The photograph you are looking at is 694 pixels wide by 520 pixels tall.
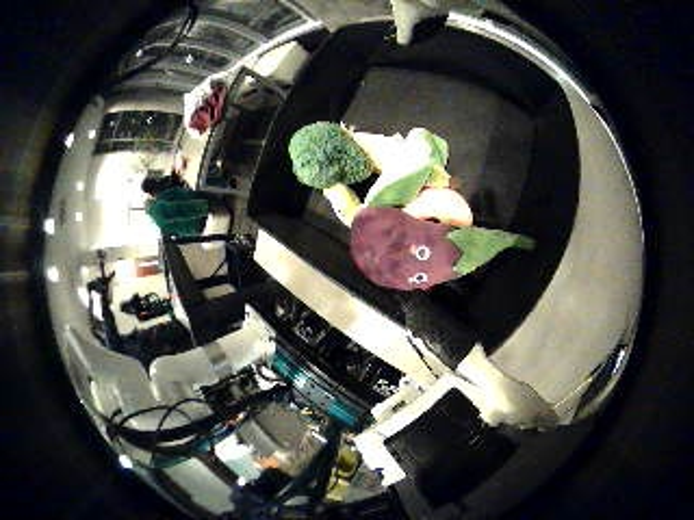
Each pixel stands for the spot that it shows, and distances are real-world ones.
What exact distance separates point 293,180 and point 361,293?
9.59 inches

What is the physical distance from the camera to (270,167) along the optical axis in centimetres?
23.4

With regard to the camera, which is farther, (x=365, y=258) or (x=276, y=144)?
(x=276, y=144)

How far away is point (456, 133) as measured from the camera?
0.620 feet

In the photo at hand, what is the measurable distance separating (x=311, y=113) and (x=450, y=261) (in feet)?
1.022

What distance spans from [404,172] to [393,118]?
155 mm

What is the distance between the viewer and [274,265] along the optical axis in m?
0.432

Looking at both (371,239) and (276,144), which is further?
(276,144)

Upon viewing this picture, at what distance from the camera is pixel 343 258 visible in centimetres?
23.7

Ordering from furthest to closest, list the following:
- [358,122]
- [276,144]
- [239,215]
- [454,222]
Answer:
[239,215]
[358,122]
[276,144]
[454,222]

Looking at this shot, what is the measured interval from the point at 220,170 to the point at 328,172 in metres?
2.588

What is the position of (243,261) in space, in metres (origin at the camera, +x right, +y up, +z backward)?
(-0.800, -0.035, -1.172)

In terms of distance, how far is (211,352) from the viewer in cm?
28.3

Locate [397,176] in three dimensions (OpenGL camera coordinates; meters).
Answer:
(0.066, 0.100, -0.186)

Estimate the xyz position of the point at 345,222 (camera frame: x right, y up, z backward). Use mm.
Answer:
(2, 56, -259)

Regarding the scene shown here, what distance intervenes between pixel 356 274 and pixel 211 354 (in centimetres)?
40.0

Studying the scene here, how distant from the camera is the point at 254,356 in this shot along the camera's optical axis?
1.187 ft

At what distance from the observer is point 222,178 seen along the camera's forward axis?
1597 mm

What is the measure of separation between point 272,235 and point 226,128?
2979 mm

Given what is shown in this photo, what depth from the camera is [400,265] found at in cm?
15.5

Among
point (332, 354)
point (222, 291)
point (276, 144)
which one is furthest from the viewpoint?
point (222, 291)

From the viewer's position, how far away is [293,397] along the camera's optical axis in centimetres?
52.3

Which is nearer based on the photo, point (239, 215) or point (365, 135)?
point (365, 135)
